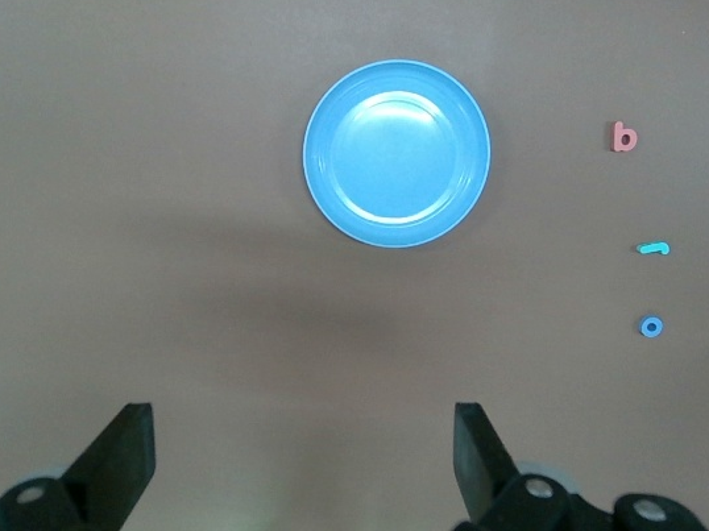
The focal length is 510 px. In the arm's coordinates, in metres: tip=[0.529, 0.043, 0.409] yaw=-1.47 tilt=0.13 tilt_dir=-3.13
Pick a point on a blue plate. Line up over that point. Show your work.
Blue plate: at (396, 139)
Where the gripper would land: (331, 198)
Offset right in the image ≈ 0.071 m
Offset up in the image ≈ 0.062 m
Image right, in the arm's axes = (cos(yaw), sin(yaw)) = (cos(-1.47), sin(-1.47)) = (0.101, -0.995)
Image up, in the arm's axes = (-sin(yaw), cos(yaw)) = (0.995, 0.101)
Move = offset right · image right + offset up · image up = 0.071 · (0.101, -0.995) + 0.062 · (0.995, 0.101) = (0.069, -0.064) m
New position = tip + move = (0.529, 0.043) + (0.069, -0.064) = (0.598, -0.021) m
Distance to move = √(0.069² + (-0.064)²) = 0.094 m
Lined up already (within 0.02 m)? 0.094 ≥ 0.02, so no
